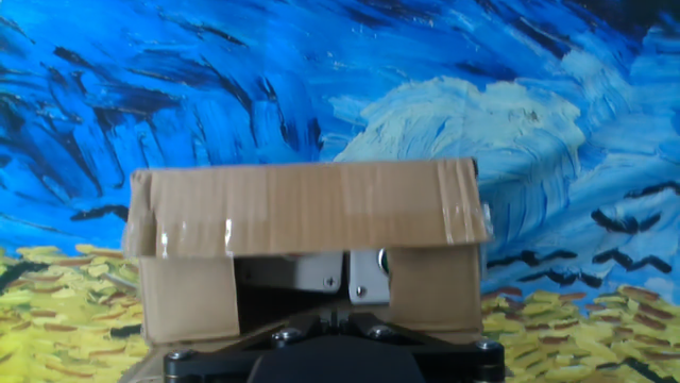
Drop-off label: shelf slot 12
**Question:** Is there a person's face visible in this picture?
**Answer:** No, there is no face in view.

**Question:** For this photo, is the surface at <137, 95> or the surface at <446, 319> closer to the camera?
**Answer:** the surface at <446, 319>

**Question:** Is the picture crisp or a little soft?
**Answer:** A little soft and blurry

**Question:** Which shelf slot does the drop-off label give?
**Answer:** The label gives shelf slot 12.

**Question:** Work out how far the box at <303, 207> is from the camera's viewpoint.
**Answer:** 28.5 cm

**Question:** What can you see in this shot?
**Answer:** I can see a cardboard box with pale objects inside, a black gripper, and a painted blue and yellow backdrop.

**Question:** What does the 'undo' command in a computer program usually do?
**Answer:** Reverses the last action

